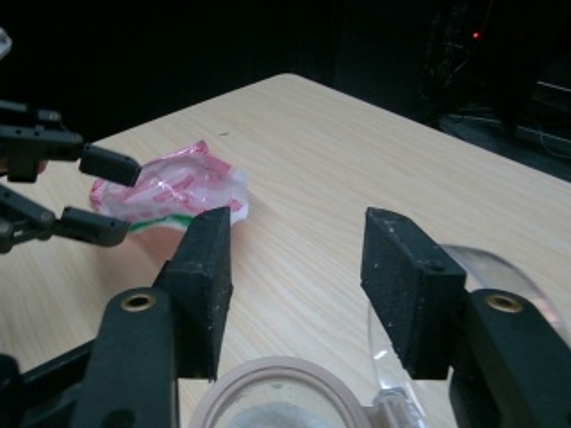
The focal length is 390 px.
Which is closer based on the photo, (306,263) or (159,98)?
(306,263)

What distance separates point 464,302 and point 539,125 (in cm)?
208.8

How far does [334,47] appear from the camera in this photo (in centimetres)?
157.8

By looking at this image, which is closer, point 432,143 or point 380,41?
point 432,143

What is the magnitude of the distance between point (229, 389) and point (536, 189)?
1.355 feet

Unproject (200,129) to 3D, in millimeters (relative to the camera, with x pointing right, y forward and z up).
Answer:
(-122, 552, 122)

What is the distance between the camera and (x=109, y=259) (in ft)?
1.182

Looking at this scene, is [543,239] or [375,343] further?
[543,239]

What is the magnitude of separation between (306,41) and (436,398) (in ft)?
5.062

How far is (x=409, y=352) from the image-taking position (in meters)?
0.079

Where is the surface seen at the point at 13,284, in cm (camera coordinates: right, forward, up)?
(-24.8, 33.8, -6.4)

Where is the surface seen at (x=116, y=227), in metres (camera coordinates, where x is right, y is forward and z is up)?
(-0.106, 0.237, -0.008)

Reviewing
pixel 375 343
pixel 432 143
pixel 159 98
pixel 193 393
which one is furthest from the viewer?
pixel 159 98

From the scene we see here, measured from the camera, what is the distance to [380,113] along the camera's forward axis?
1.908ft

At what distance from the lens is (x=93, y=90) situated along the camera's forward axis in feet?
3.404

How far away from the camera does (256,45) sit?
1.468 metres

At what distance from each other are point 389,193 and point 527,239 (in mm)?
136

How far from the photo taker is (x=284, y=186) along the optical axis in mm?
445

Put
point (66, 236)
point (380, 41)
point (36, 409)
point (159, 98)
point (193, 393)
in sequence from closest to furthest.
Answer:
1. point (36, 409)
2. point (66, 236)
3. point (193, 393)
4. point (159, 98)
5. point (380, 41)

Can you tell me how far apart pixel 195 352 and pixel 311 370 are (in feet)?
0.399

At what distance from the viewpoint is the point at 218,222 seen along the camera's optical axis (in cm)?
9.3

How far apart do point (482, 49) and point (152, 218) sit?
75.76 inches

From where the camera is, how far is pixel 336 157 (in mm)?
488
